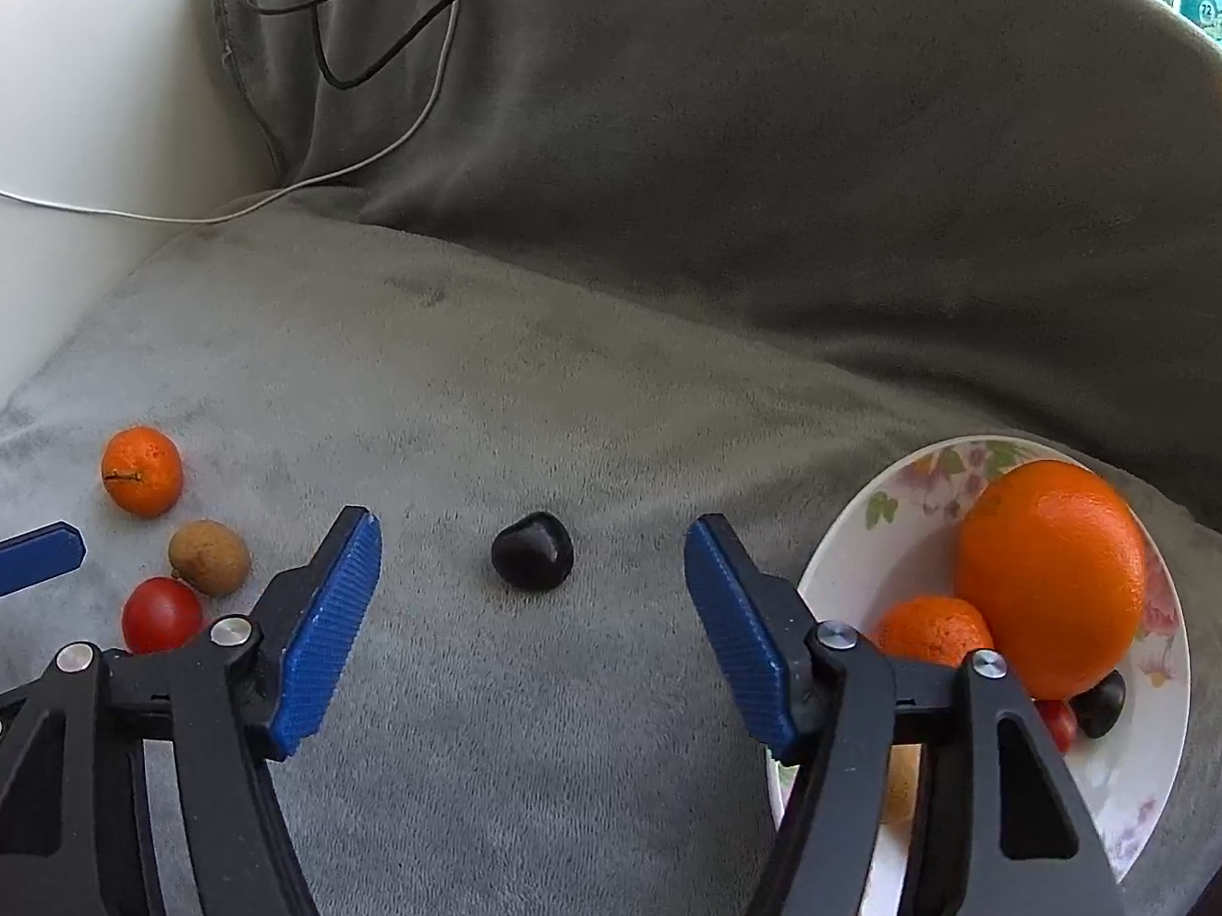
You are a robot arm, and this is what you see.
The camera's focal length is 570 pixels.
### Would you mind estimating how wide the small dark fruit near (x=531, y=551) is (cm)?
2.5cm

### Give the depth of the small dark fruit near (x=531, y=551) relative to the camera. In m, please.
0.164m

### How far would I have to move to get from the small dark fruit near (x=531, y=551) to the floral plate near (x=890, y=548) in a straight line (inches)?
4.4in

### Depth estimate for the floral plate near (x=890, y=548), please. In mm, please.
141mm

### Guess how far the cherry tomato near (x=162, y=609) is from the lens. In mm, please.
149mm

